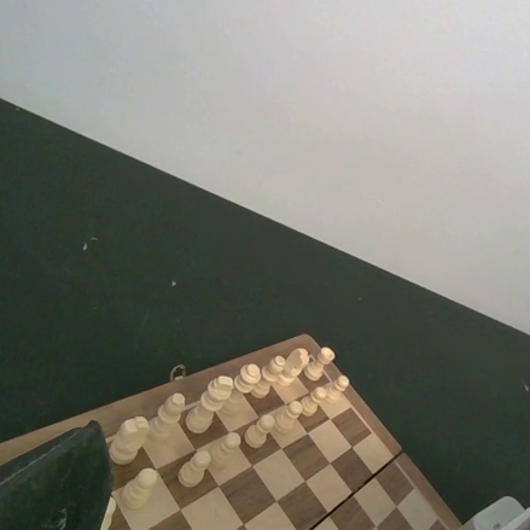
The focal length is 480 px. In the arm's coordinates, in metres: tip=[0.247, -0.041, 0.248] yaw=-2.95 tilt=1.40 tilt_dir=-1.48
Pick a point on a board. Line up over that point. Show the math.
Board: at (231, 525)
Going straight down, the gripper lands: below the picture
Gap right in the picture ≈ 0.057 m
Gap up in the picture ≈ 0.093 m
Picture right, in the arm's axes = (cos(yaw), sin(yaw)) = (cos(-2.95), sin(-2.95)) = (-0.982, -0.190)
Picture up, in the arm's axes = (-sin(yaw), cos(yaw)) = (0.190, -0.982)
Move = gap right × picture right + gap up × picture up = 0.057 × (-0.982, -0.190) + 0.093 × (0.190, -0.982) = (-0.038, -0.102) m
New position = tip + move = (0.247, -0.041) + (-0.038, -0.102) = (0.209, -0.143) m
Length of the move = √((-0.038)² + (-0.102)²) = 0.109 m
Lined up before moving (within 0.02 m)? 0.109 ≥ 0.02, so no
